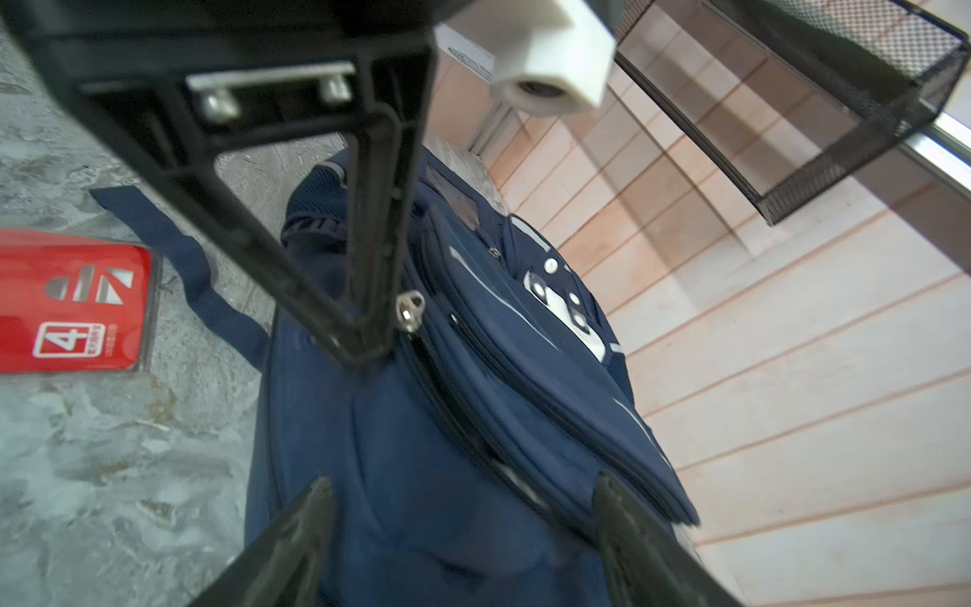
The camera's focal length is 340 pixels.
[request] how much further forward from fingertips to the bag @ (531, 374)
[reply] around 0.038 meters
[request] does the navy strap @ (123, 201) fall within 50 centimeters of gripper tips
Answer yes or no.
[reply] yes
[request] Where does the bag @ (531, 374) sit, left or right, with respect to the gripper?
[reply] right
